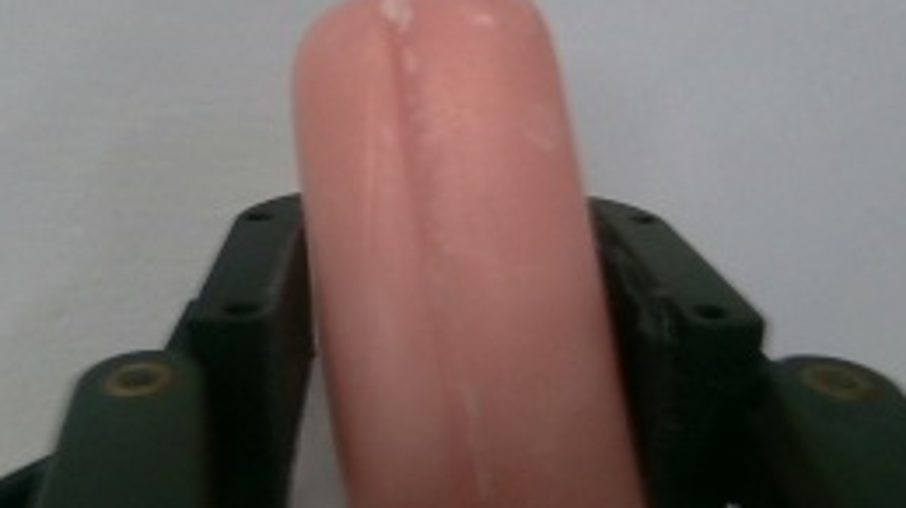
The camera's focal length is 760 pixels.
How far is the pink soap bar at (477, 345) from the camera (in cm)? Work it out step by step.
Actual span ≈ 2.9 cm
Endpoints: (329, 370), (605, 324)
Span in the image = sqrt((605 - 329)^2 + (370 - 324)^2) = 280 px
Distance = focal length * actual span / span in the image = 760 * 2.9 / 280 = 7.9 cm
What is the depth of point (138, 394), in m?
0.073
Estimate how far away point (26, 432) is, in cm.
12.2
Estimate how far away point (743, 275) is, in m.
0.131
